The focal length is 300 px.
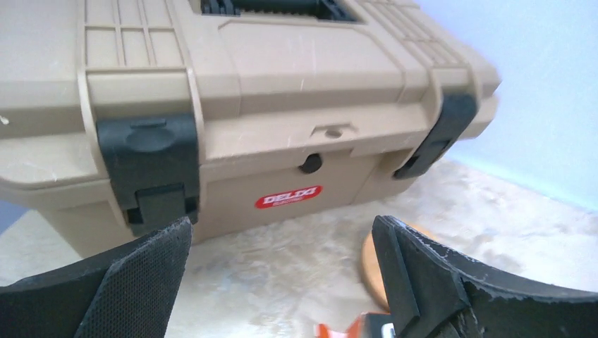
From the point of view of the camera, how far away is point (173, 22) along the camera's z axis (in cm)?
20.8

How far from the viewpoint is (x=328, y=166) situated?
0.974 feet

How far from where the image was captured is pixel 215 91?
183 mm

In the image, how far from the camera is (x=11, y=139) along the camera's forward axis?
153 mm

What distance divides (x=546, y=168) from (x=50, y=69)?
2.209 feet

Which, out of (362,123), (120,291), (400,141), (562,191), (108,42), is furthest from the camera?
(562,191)

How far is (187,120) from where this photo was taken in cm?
17.1

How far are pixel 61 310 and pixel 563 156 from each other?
26.03 inches

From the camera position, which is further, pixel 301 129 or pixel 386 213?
pixel 386 213

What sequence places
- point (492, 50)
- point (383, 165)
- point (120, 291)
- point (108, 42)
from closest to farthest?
point (120, 291), point (108, 42), point (383, 165), point (492, 50)

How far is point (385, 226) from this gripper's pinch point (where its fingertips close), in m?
0.046

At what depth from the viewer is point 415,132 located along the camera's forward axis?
0.261 meters

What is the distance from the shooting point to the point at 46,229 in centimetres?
31.0

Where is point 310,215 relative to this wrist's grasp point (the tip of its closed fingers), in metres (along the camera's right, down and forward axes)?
(0.017, 0.033, 0.251)

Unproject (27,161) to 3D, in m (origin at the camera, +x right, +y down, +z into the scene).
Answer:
(-0.139, -0.005, 0.151)

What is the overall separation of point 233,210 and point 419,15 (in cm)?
30.2

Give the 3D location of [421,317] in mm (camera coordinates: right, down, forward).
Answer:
(37, 46, 95)

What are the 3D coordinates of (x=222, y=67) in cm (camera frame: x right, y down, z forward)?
(-5.1, -6.6, 19.0)

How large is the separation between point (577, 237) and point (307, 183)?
0.488 m

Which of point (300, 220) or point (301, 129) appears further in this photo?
point (300, 220)

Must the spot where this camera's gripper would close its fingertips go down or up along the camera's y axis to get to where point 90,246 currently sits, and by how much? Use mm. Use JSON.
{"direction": "down", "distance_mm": 39}

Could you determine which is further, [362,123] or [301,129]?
[362,123]

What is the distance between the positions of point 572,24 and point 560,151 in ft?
0.697

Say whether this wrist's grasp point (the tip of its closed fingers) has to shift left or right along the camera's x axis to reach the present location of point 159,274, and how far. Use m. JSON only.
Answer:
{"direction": "left", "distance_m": 0.045}

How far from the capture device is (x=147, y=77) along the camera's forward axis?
0.167 meters

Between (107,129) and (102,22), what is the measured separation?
0.085 m

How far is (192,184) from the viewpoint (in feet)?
0.640
